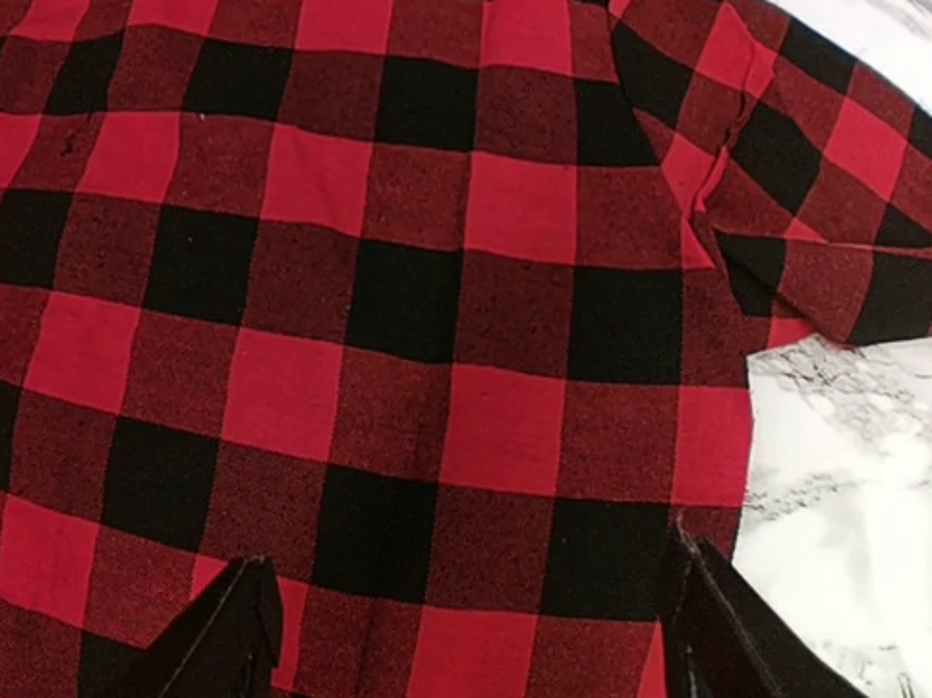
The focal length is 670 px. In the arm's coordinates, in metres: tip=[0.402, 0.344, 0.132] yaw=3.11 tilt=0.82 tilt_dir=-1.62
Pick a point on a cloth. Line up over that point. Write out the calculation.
Cloth: pixel (337, 200)
Going straight down, the gripper lands at: (446, 546)
Error right in the image ≈ -0.039 m
Error up in the image ≈ 0.121 m
Image right, in the arm's axes = (cos(yaw), sin(yaw)) = (cos(3.11), sin(3.11)) = (-1.000, 0.032)
Image up, in the arm's axes = (-sin(yaw), cos(yaw)) = (-0.032, -1.000)
Move = error right × image right + error up × image up = -0.039 × (-1.000, 0.032) + 0.121 × (-0.032, -1.000) = (0.035, -0.122) m
Goal = tip + move = (0.402, 0.344) + (0.035, -0.122) = (0.437, 0.222) m
Distance to move = √(0.035² + (-0.122)²) = 0.127 m
Lined up already (within 0.02 m)? 0.127 ≥ 0.02, so no
